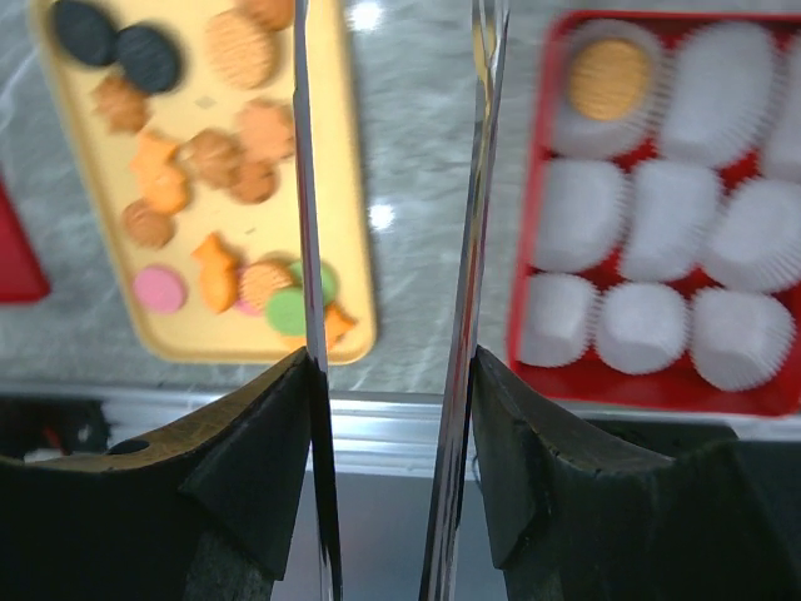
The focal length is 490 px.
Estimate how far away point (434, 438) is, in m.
0.466
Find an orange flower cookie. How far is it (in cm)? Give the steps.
Position in the image: (120, 103)
Opposite edges: (106, 121), (136, 88)
Apparent size = √((136 - 106)² + (121 - 88)²) = 45 px
True size ≈ 3.4 cm
Distance from the camera = focal length · true size / apparent size = 490 · 3.4 / 45 = 37.0 cm
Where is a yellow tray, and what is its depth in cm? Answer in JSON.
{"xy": [190, 334], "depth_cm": 45.1}
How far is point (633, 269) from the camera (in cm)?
34.3
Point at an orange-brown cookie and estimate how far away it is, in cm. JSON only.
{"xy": [243, 50], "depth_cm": 32.4}
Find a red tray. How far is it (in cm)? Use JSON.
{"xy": [677, 388], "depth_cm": 37.5}
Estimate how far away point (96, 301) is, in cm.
45.2
